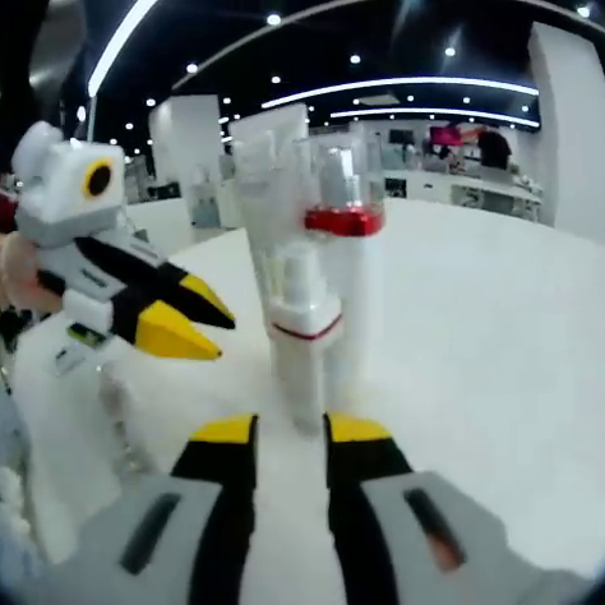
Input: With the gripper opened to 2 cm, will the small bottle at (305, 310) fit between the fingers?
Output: Nope
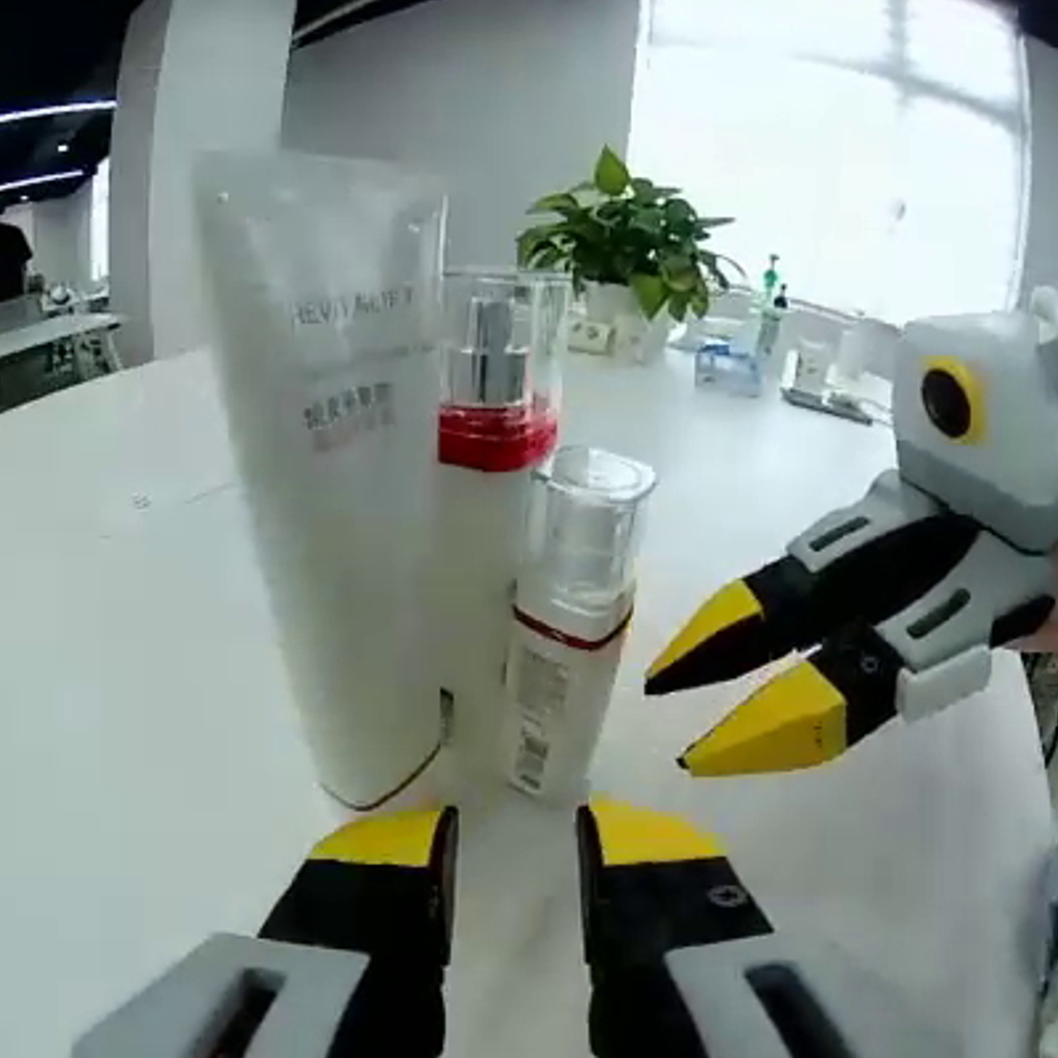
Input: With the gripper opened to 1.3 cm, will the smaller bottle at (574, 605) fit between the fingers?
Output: Nope
